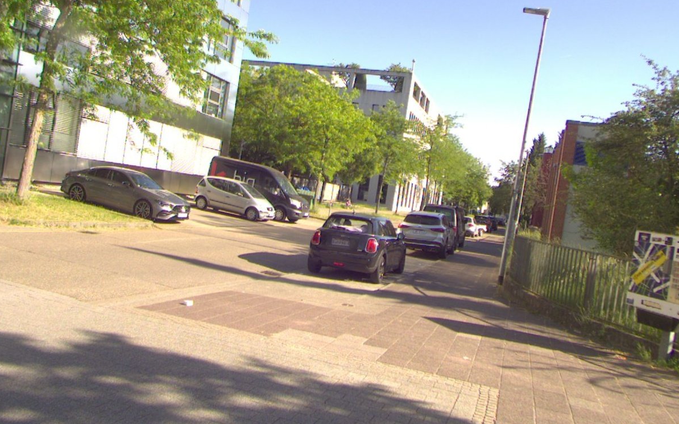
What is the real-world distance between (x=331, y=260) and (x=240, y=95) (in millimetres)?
32572

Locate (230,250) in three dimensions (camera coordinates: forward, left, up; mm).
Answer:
(14195, 2794, -933)

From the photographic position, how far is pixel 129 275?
891 cm

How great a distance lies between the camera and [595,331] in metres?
9.14

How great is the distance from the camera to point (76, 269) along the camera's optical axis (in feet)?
28.4

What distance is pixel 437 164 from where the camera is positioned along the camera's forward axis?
76344 mm

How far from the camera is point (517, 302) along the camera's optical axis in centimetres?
1197

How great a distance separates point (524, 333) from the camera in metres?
8.43

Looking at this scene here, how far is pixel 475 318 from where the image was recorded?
9.12 m

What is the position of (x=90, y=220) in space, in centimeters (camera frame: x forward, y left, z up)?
(1461, 662, -22)

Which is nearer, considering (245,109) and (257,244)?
(257,244)

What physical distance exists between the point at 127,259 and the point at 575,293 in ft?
27.4

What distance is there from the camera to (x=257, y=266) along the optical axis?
12512 millimetres

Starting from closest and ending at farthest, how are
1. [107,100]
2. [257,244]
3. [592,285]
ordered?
[592,285], [257,244], [107,100]

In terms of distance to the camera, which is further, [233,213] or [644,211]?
[233,213]

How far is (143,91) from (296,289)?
35.5 feet

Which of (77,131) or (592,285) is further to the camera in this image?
(77,131)

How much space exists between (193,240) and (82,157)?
10.6 m

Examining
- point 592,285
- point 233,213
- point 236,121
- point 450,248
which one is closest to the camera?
point 592,285

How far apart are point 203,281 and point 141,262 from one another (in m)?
1.57

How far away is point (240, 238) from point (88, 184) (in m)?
5.68

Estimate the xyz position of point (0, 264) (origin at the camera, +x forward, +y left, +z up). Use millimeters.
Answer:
(8076, 4989, -740)

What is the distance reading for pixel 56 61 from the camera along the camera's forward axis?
46.3ft
